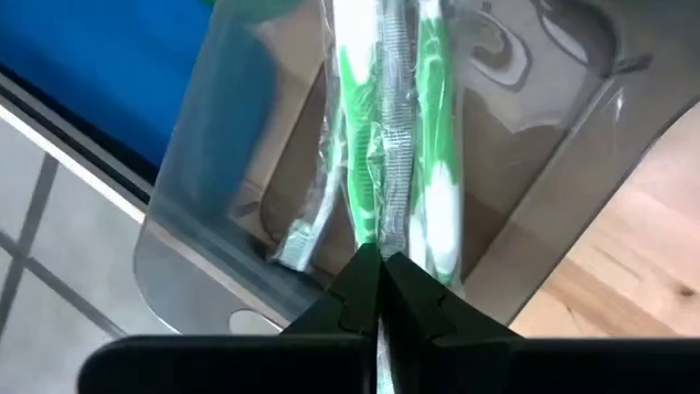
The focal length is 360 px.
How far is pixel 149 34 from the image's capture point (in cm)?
20.5

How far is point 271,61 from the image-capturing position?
192 mm

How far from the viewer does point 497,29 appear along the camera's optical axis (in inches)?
6.42

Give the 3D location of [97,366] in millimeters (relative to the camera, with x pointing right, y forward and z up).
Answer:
(-25, 35, -17)

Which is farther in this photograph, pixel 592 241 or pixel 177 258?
pixel 592 241

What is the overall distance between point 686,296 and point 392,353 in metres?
0.17

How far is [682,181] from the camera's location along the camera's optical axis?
0.515 ft

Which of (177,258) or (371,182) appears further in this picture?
(177,258)

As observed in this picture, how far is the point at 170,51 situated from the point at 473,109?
17.0 cm

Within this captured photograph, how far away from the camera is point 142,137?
0.22m

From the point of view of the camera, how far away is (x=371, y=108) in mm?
115

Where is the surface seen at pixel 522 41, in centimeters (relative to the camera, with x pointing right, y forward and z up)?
(7.9, 16.1, 7.1)

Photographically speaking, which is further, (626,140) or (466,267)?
(466,267)

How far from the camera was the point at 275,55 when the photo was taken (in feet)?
0.63

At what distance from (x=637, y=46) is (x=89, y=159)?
0.968 ft

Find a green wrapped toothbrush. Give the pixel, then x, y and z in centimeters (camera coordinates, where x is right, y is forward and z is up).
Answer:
(360, 121), at (0.3, 11.6, 2.4)

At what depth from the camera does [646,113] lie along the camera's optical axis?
0.15 m
